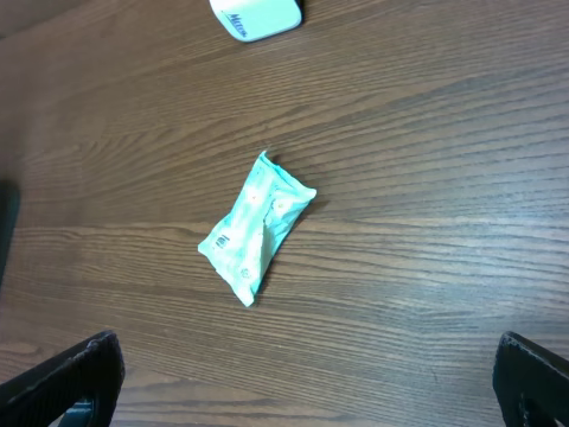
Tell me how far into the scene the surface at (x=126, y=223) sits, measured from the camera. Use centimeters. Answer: ~49.1 cm
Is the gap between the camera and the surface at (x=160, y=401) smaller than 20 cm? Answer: no
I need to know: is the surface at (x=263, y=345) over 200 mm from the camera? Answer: yes
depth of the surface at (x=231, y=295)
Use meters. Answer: ~0.391 m
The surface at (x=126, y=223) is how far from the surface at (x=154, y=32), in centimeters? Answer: ~27.0 cm
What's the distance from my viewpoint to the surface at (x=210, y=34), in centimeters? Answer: ~48.4 cm
